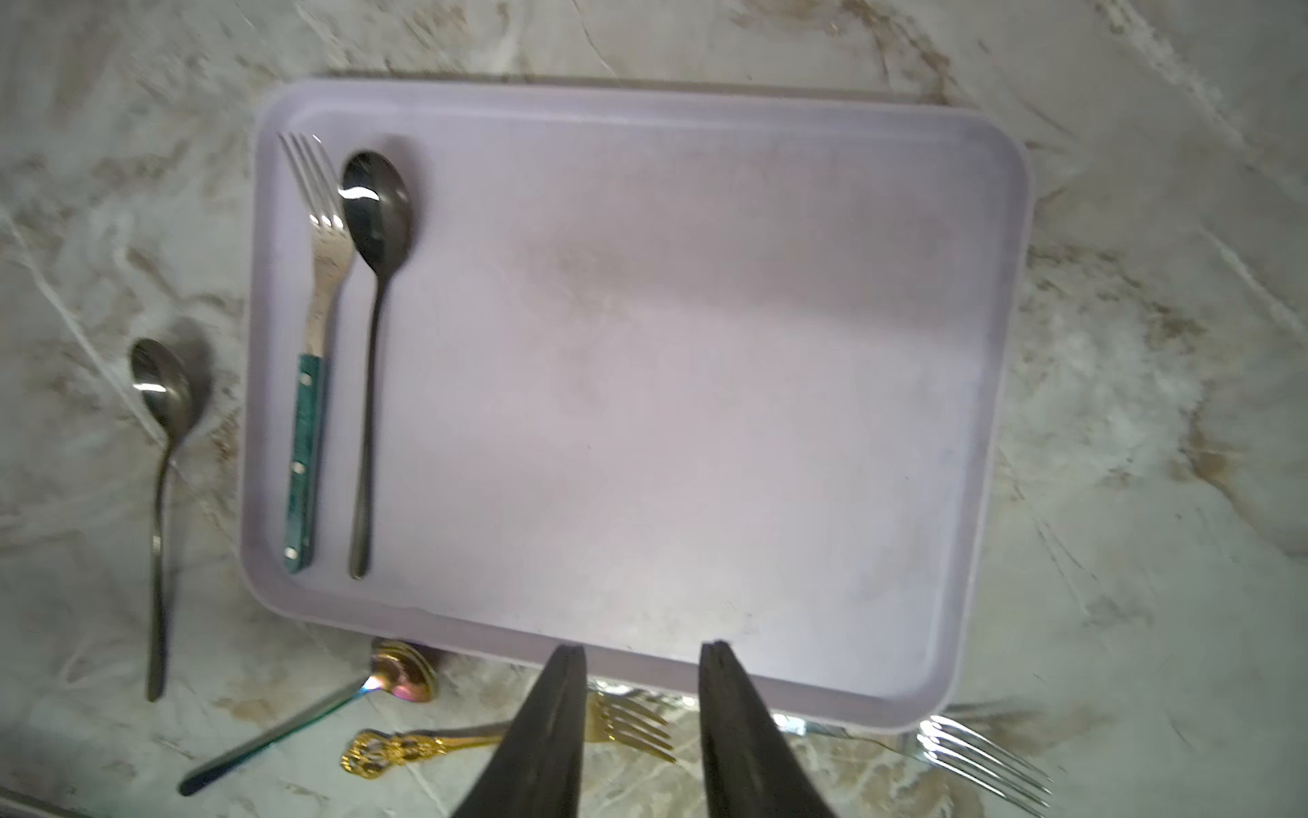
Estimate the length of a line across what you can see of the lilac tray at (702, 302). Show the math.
Actual span ≈ 38.9 cm
Edges: (250, 317), (993, 430)
Apparent span = √((993 − 250)² + (430 − 317)²) = 752 px
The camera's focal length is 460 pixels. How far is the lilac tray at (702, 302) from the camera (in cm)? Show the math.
Distance = focal length × actual span / apparent span = 460 × 38.9 / 752 = 23.8 cm
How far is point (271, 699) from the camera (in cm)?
27.7
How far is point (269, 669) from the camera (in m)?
0.276
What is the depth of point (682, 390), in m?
0.231
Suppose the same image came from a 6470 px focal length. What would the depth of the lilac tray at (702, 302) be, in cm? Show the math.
Distance = focal length × actual span / apparent span = 6470 × 38.9 / 752 = 334.7 cm
